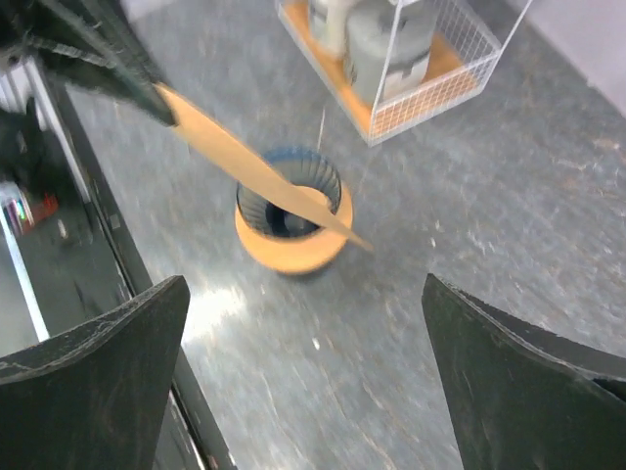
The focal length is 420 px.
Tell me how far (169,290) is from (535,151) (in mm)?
609

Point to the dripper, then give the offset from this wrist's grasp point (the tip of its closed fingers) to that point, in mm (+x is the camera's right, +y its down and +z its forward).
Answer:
[287, 255], offset (-22, 2, 264)

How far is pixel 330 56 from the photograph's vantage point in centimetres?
65.2

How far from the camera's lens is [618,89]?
0.610 metres

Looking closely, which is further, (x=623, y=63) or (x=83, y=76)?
(x=623, y=63)

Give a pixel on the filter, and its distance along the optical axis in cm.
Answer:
(324, 174), 40.6 cm

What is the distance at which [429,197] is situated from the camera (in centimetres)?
58.5

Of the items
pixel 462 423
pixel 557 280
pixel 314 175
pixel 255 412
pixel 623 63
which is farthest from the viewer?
pixel 623 63

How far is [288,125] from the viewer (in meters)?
0.632

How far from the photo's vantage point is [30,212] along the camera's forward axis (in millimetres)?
592

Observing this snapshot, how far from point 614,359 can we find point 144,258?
571mm

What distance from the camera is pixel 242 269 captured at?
561 mm

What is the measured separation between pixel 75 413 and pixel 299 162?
1.147 ft

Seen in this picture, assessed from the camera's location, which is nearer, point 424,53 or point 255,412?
point 255,412

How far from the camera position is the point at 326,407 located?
0.501m

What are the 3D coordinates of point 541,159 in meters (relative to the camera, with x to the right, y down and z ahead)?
(0.324, -0.108, 0.597)

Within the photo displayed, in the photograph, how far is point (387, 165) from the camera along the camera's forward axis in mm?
603

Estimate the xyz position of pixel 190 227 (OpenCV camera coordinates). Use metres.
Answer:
(-0.170, -0.010, 0.585)

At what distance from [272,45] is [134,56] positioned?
53.1 centimetres
